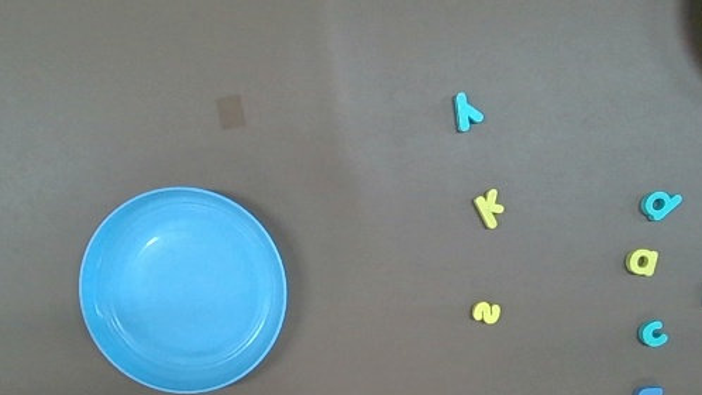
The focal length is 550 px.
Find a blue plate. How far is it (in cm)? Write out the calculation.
Pixel: (182, 271)
Edge pixels: (79, 290), (286, 290)
Size in pixels = 286 - 79 = 207 px
True size: about 19.7 cm
Distance = focal length * true size / size in pixels = 550 * 19.7 / 207 = 52.3 cm
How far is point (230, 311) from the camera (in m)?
0.535
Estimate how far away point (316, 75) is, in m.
0.511
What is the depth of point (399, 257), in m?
0.531
